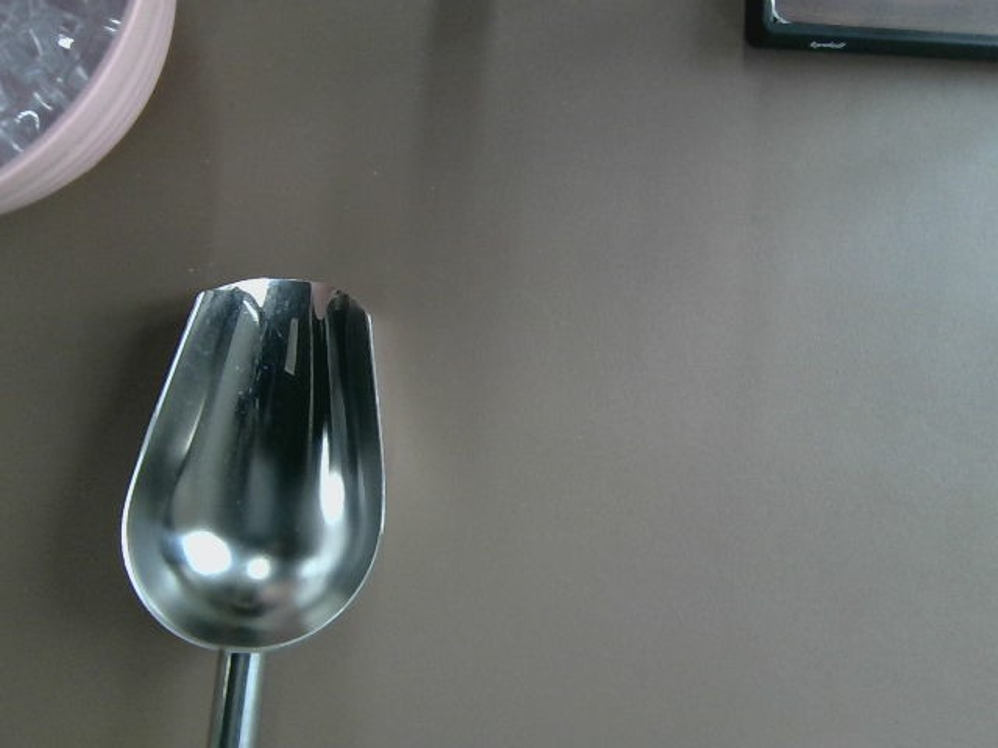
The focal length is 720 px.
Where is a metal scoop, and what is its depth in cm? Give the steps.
Position in the image: (254, 507)
Edge pixels: (213, 647), (324, 287)
Apparent size = √((324 − 213)² + (647 − 287)²) = 377 px
Physical size ≈ 14.7 cm
Distance from the camera = focal length × physical size / apparent size = 720 × 14.7 / 377 = 28.1 cm
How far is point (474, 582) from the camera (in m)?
0.322
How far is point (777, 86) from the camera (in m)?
0.327
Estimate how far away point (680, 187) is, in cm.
32.5
